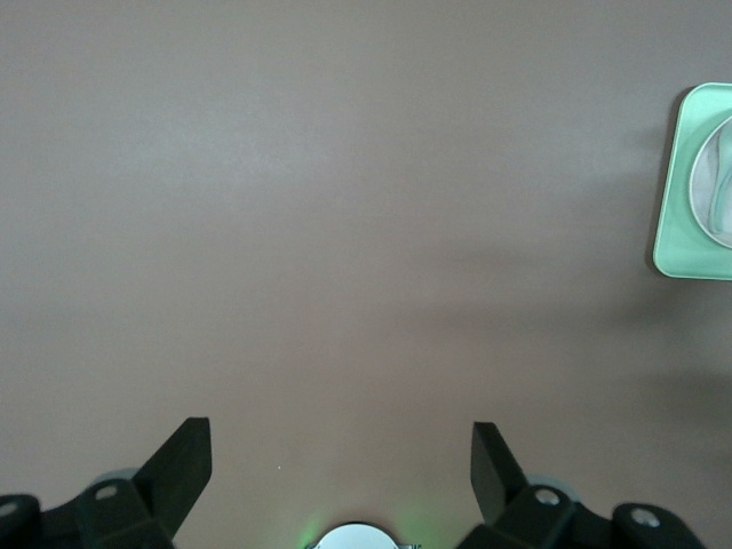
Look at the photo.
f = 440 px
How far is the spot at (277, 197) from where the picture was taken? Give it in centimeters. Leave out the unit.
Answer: 62.6
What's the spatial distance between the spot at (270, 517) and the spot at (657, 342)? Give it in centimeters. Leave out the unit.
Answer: 66.9
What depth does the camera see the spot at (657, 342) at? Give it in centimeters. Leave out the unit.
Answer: 66.7
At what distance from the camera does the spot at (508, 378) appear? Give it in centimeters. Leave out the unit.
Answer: 67.7
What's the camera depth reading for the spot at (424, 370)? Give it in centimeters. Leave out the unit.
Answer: 67.4
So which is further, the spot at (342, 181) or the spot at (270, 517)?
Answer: spot at (270, 517)
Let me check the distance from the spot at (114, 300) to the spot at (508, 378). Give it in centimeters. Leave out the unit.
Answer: 60.2
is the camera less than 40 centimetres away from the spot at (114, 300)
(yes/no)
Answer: no
